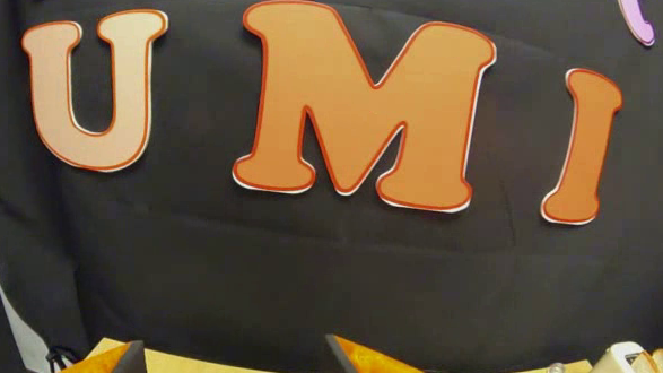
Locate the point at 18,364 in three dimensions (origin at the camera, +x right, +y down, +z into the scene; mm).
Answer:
(-857, 608, 629)

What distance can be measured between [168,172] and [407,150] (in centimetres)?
37.0

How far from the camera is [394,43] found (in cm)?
48.0

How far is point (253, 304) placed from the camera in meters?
0.601

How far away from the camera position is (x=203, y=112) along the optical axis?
49.8 centimetres

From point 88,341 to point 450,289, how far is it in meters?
0.967

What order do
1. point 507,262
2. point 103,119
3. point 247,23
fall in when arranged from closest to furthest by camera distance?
point 247,23 → point 103,119 → point 507,262

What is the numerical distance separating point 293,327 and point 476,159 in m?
0.448

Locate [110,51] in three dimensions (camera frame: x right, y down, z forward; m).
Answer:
(-0.339, -0.258, 0.466)

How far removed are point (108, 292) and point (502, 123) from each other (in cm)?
85.9

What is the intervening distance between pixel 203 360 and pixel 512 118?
79.2cm

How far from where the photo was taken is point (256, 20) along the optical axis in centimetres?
45.7

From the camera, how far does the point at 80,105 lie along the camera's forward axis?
50.1 centimetres

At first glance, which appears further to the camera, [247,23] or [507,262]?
[507,262]

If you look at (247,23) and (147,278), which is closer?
(247,23)

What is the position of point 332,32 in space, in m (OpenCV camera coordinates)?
(0.014, -0.243, 0.469)

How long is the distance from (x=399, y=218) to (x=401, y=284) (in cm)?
13.2

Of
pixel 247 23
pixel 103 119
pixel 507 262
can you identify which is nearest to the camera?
pixel 247 23

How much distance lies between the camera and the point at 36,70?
478mm

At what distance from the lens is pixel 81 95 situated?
1.623 feet

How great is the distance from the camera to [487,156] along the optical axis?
0.533m

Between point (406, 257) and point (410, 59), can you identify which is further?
point (406, 257)

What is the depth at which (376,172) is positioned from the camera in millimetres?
531
